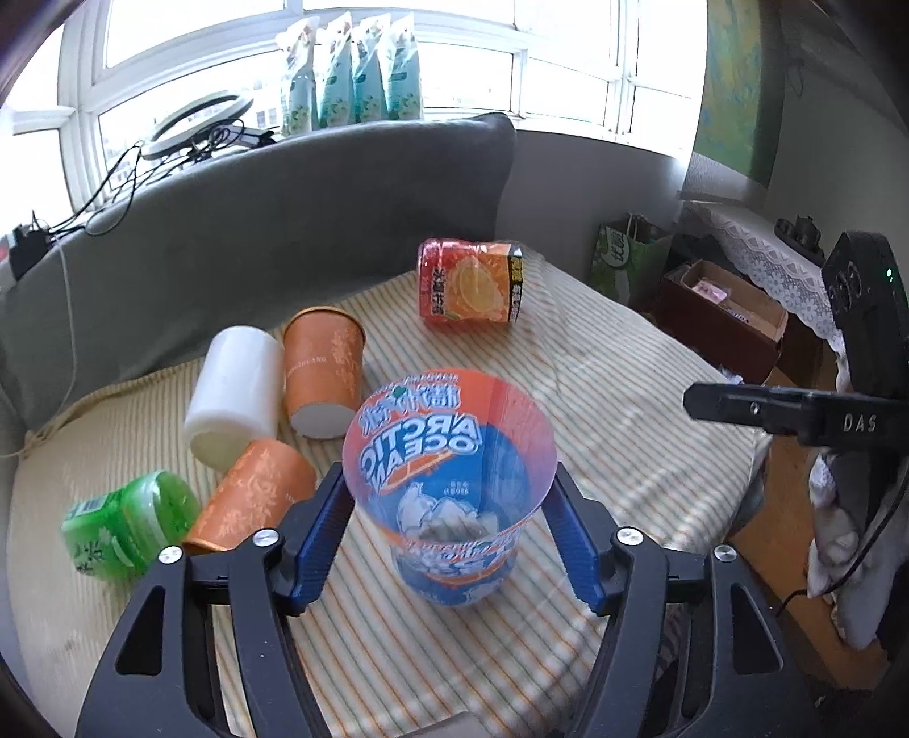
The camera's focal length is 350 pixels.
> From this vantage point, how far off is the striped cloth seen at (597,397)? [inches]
11.2 inches or so.
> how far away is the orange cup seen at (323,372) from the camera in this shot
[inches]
I'd say 9.1 inches.
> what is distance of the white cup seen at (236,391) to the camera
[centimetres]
That's 20.4 centimetres.
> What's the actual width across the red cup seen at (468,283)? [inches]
About 3.7 inches.
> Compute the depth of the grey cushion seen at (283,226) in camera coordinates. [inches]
The grey cushion seen at (283,226) sits about 13.8 inches away.
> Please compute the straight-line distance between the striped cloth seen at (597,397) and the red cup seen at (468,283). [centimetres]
About 15.2 centimetres, straight-line.
